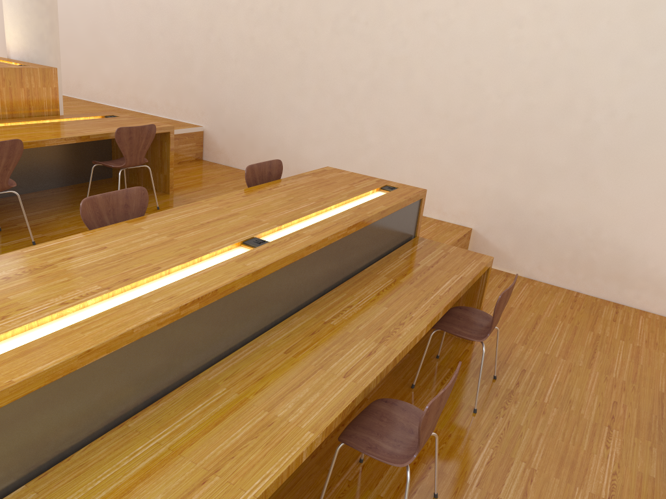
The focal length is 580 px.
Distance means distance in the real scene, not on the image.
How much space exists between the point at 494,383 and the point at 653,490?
95 centimetres

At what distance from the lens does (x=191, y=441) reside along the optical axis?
5.74 ft

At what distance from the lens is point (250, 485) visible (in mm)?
1611

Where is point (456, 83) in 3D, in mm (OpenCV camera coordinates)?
(1048, -1413, 4905)

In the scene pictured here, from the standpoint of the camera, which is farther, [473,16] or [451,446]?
[473,16]

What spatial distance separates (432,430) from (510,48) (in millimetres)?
3522

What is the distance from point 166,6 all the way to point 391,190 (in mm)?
4023

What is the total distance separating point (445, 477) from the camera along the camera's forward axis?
2.59 meters

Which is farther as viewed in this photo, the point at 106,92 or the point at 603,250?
the point at 106,92

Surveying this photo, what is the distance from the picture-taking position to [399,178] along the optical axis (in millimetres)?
5388

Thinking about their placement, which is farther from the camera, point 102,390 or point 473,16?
point 473,16

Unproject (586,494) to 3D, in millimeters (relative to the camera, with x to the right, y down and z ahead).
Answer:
(1140, 1099, 2589)

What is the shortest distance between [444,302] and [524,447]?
32.0 inches

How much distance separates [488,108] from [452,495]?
3334 millimetres

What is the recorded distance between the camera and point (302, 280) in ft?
8.61

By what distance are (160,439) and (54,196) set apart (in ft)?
11.8

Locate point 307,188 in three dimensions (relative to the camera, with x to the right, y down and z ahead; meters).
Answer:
(-0.15, -0.37, 3.48)

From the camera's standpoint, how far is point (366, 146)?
18.0 ft

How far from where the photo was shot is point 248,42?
583 cm

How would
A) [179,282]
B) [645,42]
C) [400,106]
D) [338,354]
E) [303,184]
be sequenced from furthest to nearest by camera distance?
[400,106], [645,42], [303,184], [338,354], [179,282]

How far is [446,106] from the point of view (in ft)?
16.4

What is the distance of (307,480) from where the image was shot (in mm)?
2482

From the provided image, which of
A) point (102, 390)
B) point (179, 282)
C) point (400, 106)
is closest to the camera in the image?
point (102, 390)
